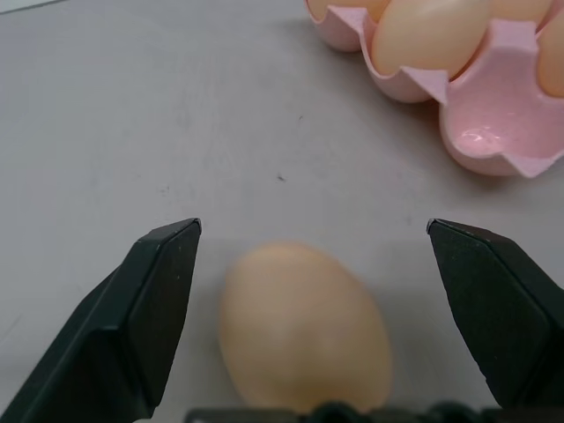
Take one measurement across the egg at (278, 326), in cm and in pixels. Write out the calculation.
Real span: about 4.4 cm
Edges: (218, 328), (383, 325)
Span in pixels = sqrt((383 - 218)^2 + (328 - 325)^2) = 165 px
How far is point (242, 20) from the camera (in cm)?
17.9
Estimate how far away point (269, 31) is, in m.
0.17
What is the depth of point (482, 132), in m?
0.13
